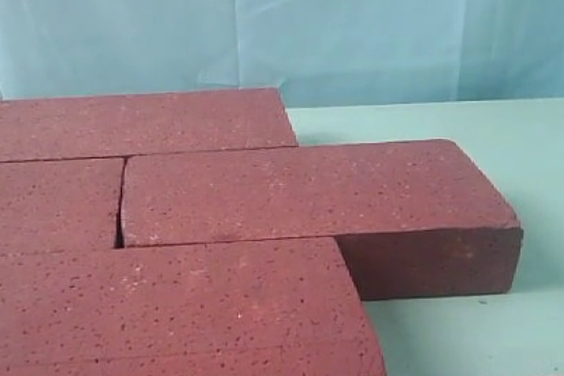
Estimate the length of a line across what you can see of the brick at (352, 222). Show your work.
Actual span ≈ 22.9 cm
Edge pixels: (124, 235), (514, 213)
Apparent span = sqrt((514 - 124)^2 + (235 - 213)^2) = 391 px
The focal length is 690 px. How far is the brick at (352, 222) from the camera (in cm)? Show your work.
Distance = focal length * actual span / apparent span = 690 * 22.9 / 391 = 40.4 cm
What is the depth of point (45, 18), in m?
0.644
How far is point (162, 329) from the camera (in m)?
0.330
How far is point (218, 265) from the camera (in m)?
0.372
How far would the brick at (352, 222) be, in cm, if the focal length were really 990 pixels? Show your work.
Distance = focal length * actual span / apparent span = 990 * 22.9 / 391 = 58.0 cm
